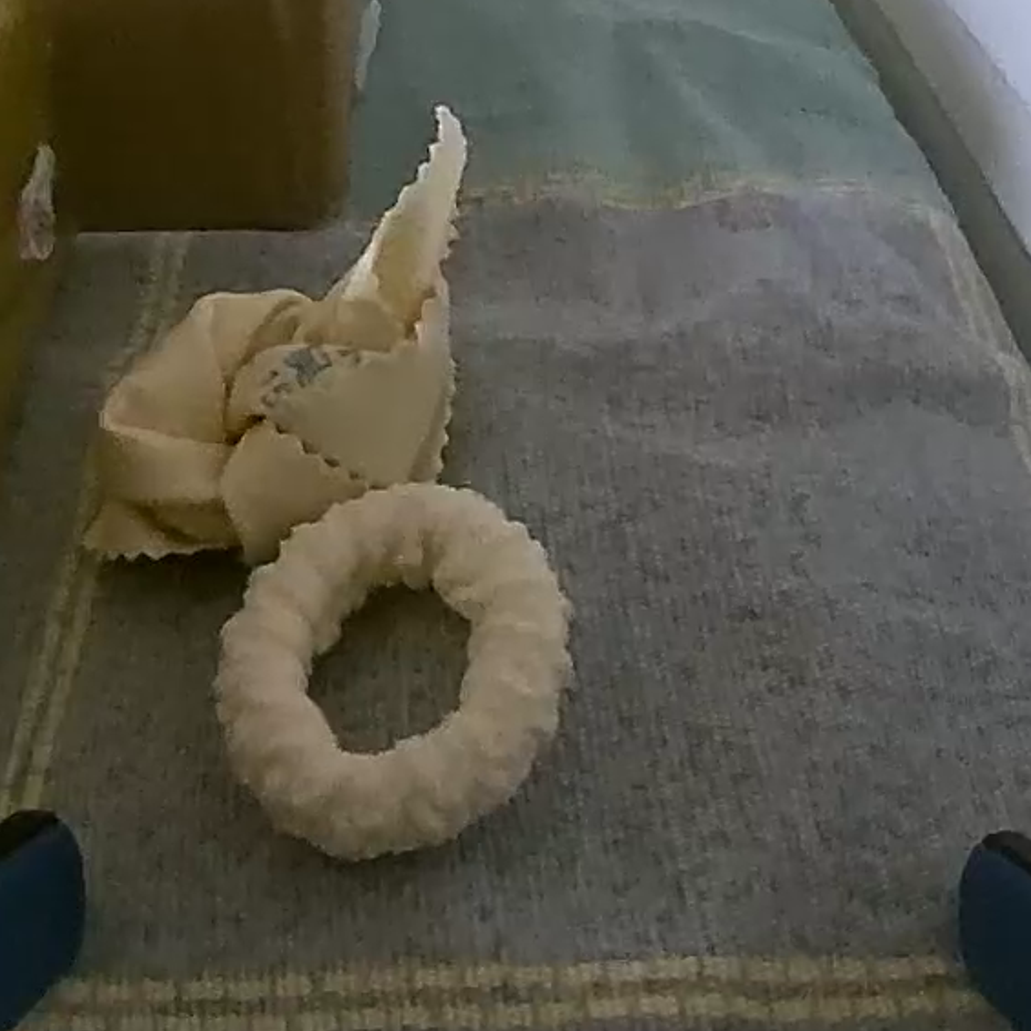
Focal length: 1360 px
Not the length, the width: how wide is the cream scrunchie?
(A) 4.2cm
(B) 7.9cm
A
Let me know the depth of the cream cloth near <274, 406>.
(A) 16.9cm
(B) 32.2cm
A
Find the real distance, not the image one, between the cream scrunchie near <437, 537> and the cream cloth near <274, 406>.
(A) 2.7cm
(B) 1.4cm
A
